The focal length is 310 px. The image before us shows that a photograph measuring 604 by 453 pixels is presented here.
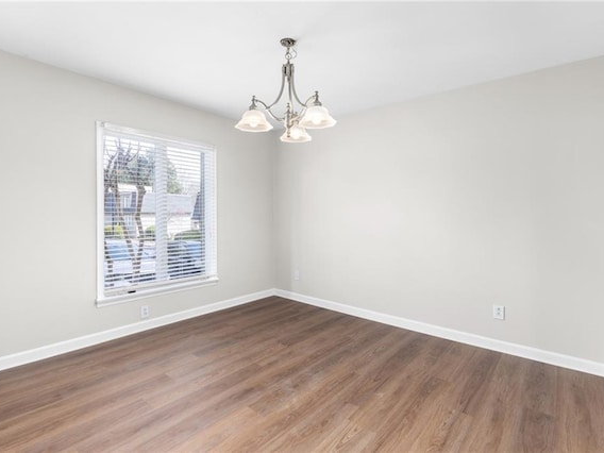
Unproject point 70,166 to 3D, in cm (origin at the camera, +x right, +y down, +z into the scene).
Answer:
(-217, -56, 286)

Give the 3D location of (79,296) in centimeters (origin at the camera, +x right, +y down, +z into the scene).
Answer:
(-214, 67, 293)

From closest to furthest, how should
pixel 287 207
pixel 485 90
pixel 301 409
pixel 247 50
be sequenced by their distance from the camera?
1. pixel 301 409
2. pixel 247 50
3. pixel 485 90
4. pixel 287 207

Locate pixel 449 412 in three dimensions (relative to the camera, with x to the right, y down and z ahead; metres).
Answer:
(0.97, 1.23, 2.12)

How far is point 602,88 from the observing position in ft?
8.64

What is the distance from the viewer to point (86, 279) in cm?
298

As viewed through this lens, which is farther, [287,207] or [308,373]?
[287,207]

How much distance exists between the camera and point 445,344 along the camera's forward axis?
3.24 meters

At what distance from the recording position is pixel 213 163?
413 cm

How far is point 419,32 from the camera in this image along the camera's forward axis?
7.58 feet

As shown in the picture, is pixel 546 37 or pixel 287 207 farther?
pixel 287 207

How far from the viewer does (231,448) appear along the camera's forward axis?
173 centimetres

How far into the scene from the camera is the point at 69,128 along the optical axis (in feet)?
9.33

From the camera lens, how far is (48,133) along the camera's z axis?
2.72 metres

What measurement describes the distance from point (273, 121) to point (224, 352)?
3.06 m

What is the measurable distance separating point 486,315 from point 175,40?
3.67 metres

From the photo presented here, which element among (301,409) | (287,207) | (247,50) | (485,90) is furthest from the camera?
(287,207)

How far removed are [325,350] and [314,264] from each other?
63.7 inches

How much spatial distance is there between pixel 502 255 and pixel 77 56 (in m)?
4.19

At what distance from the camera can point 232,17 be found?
2.10 meters

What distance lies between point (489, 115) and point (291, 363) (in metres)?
2.98

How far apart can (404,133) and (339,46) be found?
58.7 inches

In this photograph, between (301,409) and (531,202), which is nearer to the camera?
(301,409)
